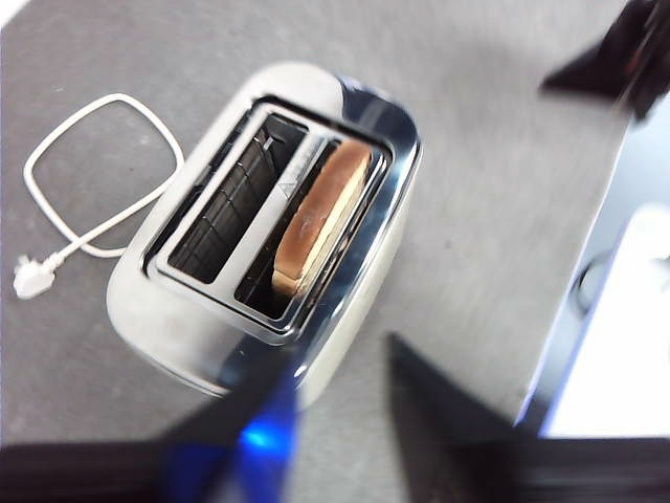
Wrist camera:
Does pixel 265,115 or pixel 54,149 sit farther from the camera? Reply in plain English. Pixel 54,149.
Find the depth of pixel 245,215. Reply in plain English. Pixel 245,215 sits about 0.412 m away.
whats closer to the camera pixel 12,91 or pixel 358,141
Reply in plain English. pixel 358,141
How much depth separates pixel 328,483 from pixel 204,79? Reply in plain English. It's 0.176 m deeper.
